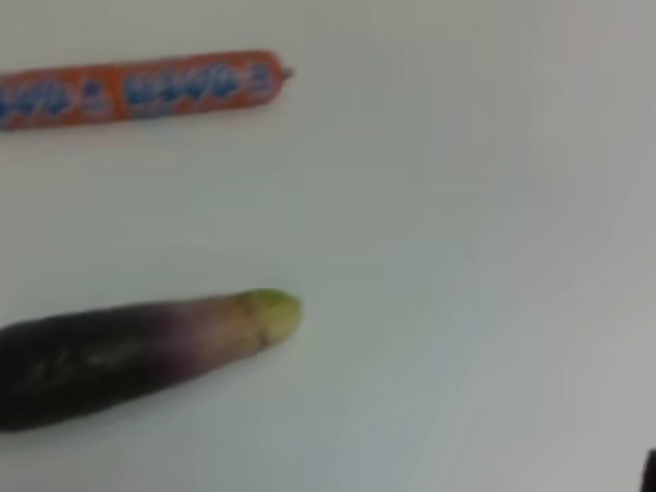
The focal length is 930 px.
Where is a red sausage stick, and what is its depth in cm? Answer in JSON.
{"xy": [122, 89], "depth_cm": 50.5}
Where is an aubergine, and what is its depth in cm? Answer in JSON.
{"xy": [116, 358], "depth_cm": 40.0}
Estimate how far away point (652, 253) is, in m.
0.47
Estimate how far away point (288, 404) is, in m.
0.43
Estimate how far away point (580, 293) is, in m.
0.46
